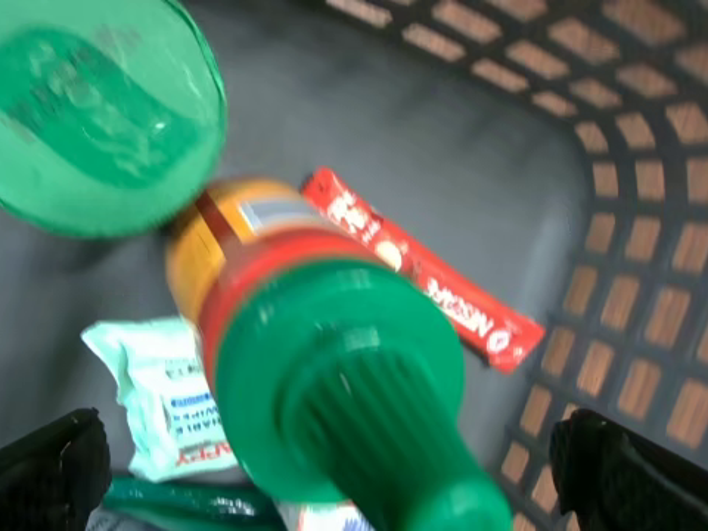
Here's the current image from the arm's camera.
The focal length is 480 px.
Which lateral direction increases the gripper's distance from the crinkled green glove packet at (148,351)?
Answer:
right
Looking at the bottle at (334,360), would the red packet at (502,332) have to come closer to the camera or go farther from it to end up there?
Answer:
closer
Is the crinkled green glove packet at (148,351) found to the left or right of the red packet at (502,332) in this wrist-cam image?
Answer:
left
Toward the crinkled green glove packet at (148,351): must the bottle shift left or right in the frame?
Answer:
left
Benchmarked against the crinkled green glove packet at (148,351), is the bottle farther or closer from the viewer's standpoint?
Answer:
closer
